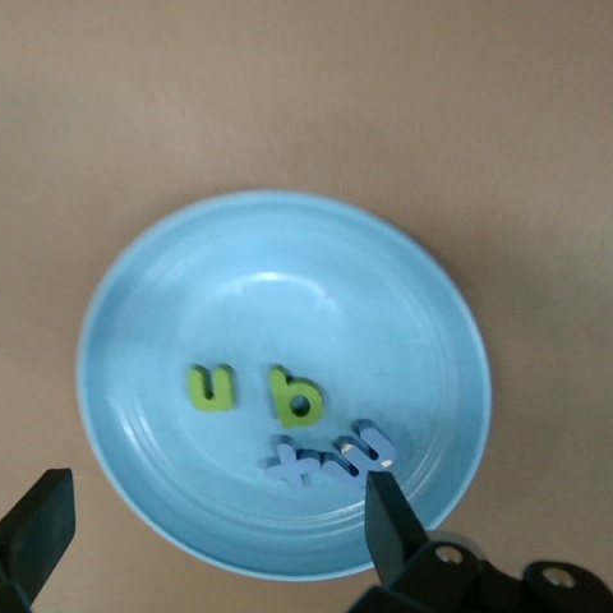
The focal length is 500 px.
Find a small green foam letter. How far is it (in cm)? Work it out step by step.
Location: (211, 390)
Endpoints: (188, 388), (233, 388)
Apparent size = 233 - 188 = 45 px
Actual size ~ 2.3 cm
Depth = focal length * actual size / apparent size = 500 * 2.3 / 45 = 25.6 cm
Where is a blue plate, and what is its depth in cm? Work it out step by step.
Location: (250, 281)
Endpoints: (115, 486), (450, 280)
Apparent size = sqrt((450 - 115)**2 + (486 - 280)**2) = 393 px
Actual size ~ 19.7 cm
Depth = focal length * actual size / apparent size = 500 * 19.7 / 393 = 25.1 cm
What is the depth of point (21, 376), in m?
0.290
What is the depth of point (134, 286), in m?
0.246
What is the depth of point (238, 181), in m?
0.241
